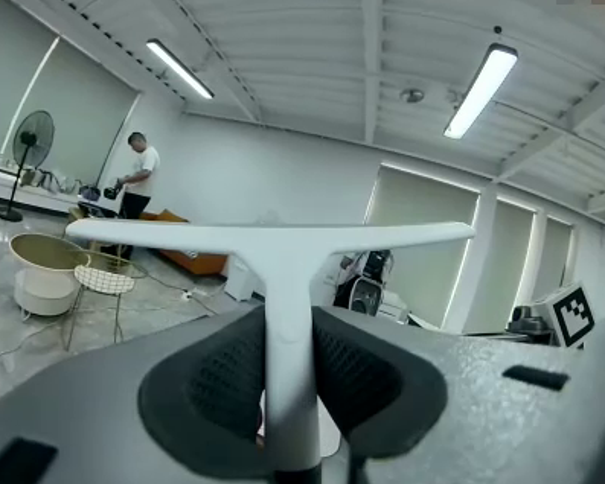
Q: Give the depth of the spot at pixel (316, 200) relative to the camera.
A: 326.2 cm.
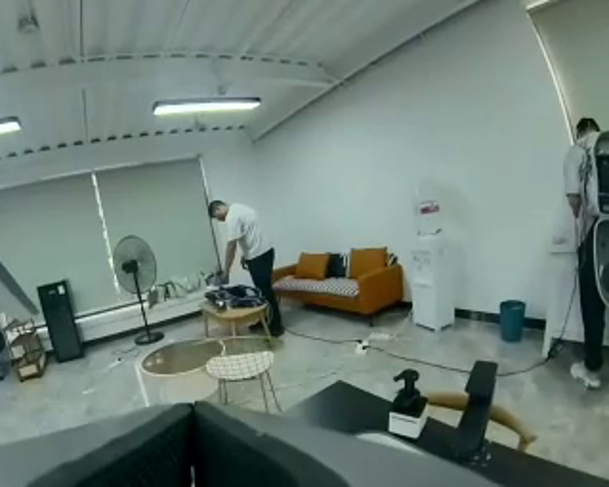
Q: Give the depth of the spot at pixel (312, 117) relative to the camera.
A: 383.9 cm.
